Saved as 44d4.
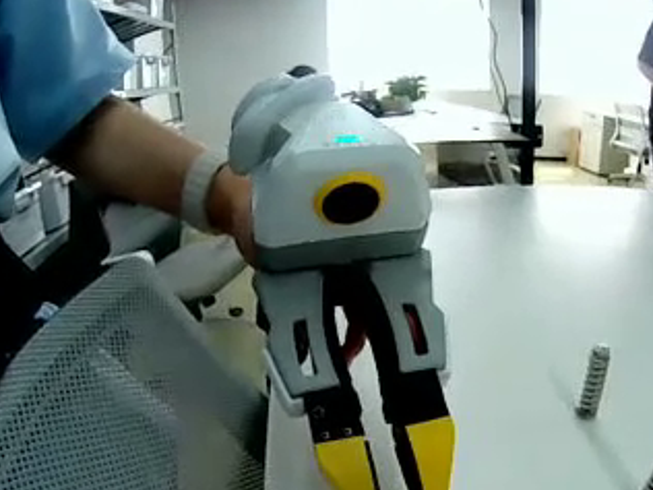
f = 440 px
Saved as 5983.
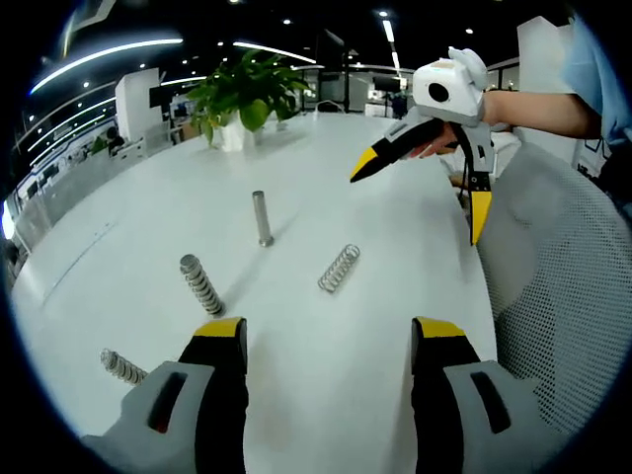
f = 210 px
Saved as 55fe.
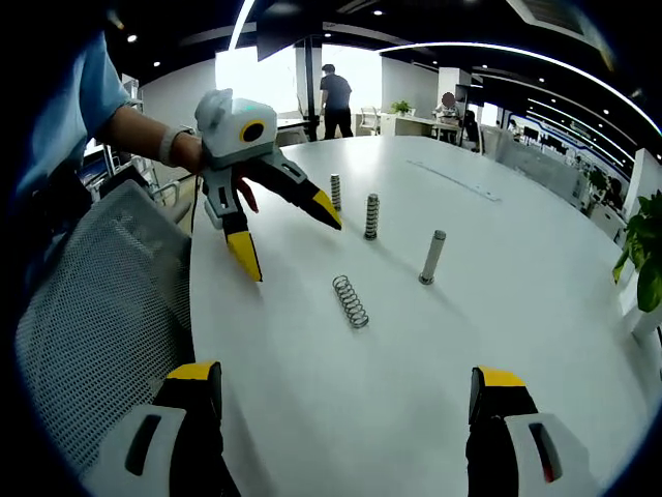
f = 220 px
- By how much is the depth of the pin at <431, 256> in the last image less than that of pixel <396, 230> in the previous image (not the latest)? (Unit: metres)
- 0.04 m
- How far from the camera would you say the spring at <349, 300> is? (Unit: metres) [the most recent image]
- 0.20 m
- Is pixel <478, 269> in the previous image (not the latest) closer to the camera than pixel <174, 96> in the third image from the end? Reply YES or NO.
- YES
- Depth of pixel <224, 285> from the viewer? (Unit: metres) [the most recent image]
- 0.22 m
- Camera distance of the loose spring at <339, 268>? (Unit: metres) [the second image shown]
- 0.18 m
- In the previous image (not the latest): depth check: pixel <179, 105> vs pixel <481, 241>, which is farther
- pixel <179, 105>
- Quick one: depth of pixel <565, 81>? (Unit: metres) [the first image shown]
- 3.95 m
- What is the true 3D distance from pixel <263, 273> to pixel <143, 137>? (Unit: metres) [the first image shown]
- 0.17 m
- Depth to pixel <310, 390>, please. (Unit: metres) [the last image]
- 0.14 m
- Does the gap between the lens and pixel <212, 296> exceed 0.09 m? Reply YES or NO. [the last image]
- YES
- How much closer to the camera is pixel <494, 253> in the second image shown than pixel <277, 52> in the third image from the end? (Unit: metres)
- 4.15 m
